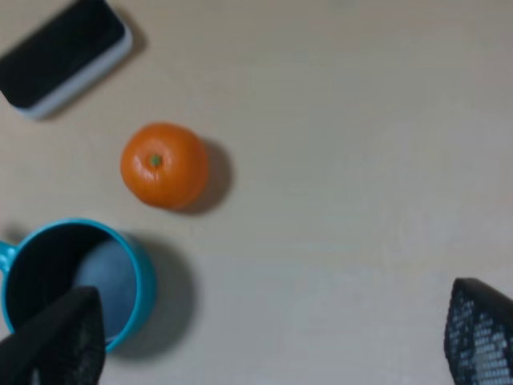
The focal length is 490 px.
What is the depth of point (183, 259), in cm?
45.3
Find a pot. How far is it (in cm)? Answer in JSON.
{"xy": [76, 277], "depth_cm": 45.6}
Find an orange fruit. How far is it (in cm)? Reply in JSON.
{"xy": [164, 164], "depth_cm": 40.4}
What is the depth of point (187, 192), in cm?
41.7
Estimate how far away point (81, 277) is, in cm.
45.6
